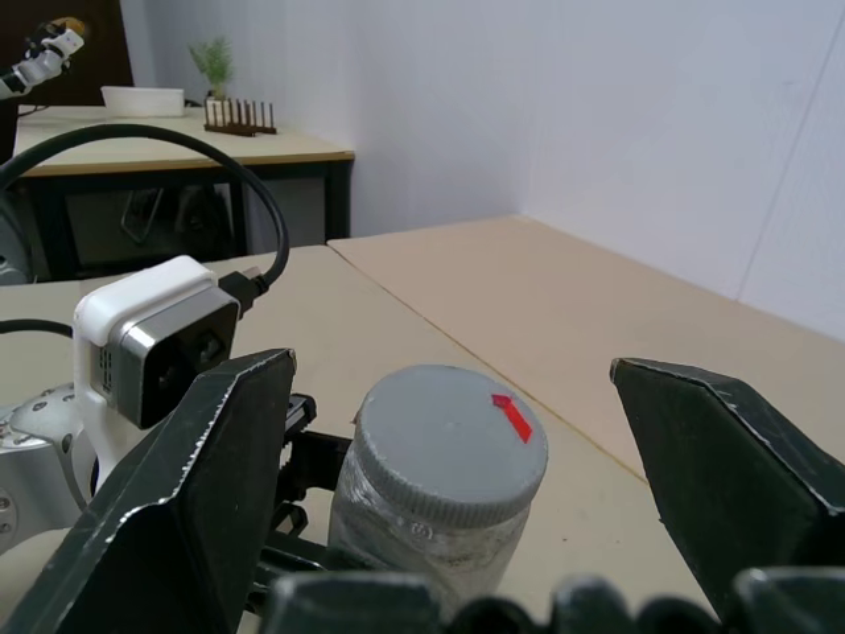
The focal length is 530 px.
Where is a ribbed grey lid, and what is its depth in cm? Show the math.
Location: (444, 455)
Opposite edges: (363, 403), (536, 490)
Apparent span = √((536 - 363)² + (490 - 403)²) = 194 px
Actual span ≈ 5.1 cm
Distance = focal length · actual span / apparent span = 530 · 5.1 / 194 = 13.9 cm
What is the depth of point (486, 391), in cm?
15.5
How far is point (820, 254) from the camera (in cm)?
56.9
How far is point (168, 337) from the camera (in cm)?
15.8
